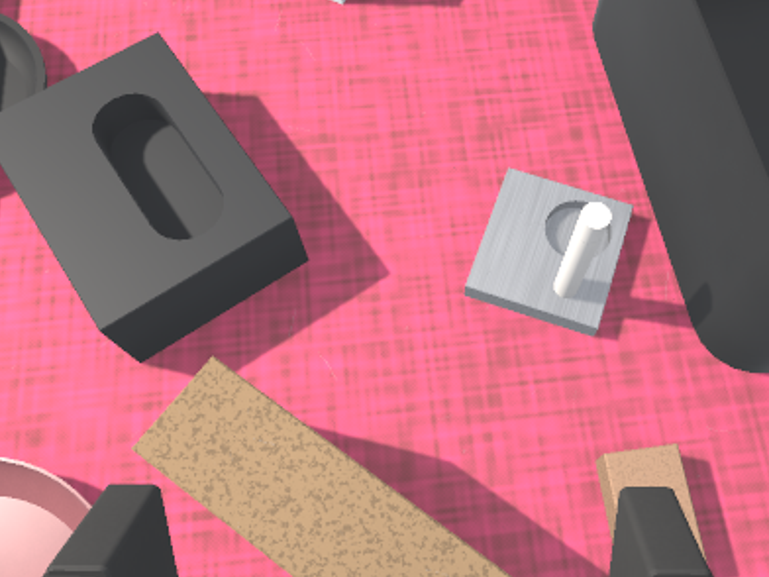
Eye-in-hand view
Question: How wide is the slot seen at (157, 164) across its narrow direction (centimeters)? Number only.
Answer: 3.5

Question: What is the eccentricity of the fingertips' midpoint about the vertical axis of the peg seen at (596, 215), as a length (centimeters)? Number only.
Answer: 15.0

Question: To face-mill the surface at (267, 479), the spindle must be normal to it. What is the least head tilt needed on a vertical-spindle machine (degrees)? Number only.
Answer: 0

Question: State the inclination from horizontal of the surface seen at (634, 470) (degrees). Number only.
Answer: 0

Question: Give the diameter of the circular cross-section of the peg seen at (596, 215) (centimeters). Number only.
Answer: 1.2

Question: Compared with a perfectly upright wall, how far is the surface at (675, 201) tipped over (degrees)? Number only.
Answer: 0

